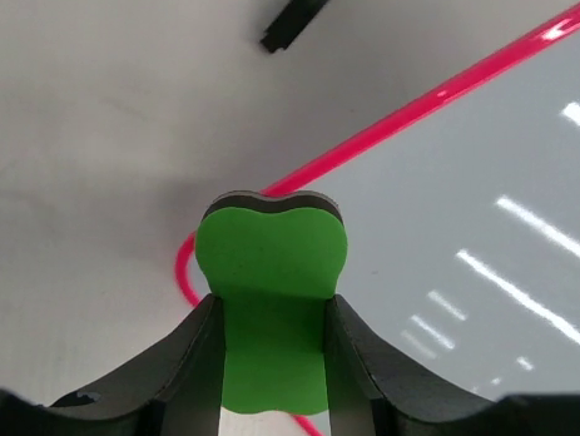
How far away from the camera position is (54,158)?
21.0 centimetres

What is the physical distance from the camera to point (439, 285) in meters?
0.289

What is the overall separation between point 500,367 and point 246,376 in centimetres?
22.7

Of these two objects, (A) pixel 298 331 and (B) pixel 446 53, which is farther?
(B) pixel 446 53

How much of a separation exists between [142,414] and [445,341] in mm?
264

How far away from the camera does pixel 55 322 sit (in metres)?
0.210

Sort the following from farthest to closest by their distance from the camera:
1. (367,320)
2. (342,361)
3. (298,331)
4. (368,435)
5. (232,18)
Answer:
(367,320)
(232,18)
(298,331)
(342,361)
(368,435)

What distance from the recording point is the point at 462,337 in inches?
11.73

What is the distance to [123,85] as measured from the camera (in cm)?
22.1

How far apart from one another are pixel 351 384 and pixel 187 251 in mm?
152

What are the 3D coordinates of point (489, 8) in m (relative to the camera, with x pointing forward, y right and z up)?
(0.306, 0.121, 0.127)

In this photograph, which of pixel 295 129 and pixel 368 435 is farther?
pixel 295 129

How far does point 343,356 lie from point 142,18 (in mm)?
188

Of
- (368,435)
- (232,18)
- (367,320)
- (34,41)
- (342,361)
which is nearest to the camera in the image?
(368,435)

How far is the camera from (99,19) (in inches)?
8.56

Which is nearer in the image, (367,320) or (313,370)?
(313,370)

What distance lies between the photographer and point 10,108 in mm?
203

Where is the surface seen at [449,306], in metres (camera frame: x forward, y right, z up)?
(0.293, 0.095, -0.053)

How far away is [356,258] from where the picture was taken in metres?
0.267

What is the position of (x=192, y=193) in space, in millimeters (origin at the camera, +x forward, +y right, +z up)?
(234, -46, 11)

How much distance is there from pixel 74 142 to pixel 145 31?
60 millimetres

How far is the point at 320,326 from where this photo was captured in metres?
0.140

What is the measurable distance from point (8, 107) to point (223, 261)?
13.5cm
